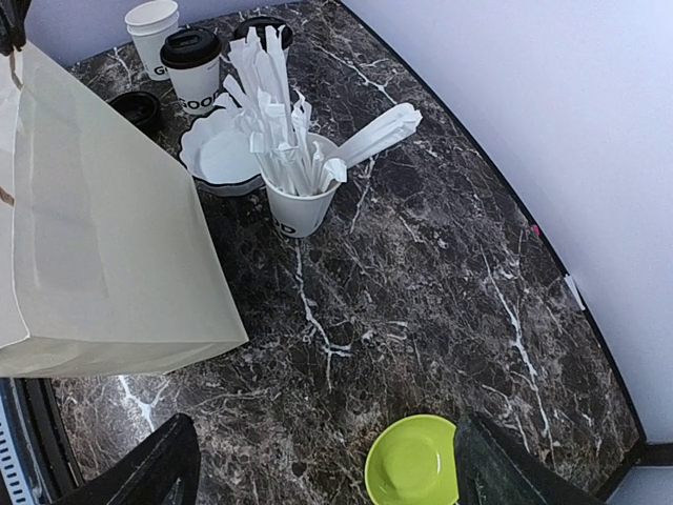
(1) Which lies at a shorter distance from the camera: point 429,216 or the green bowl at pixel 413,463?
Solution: Going with the green bowl at pixel 413,463.
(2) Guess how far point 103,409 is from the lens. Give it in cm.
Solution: Close to 32.6 centimeters.
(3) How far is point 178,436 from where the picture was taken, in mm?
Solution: I'd say 81 millimeters.
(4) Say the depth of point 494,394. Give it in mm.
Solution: The depth is 391 millimeters.
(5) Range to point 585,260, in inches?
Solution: It's 18.1 inches away.
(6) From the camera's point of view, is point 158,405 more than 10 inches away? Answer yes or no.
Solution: Yes.
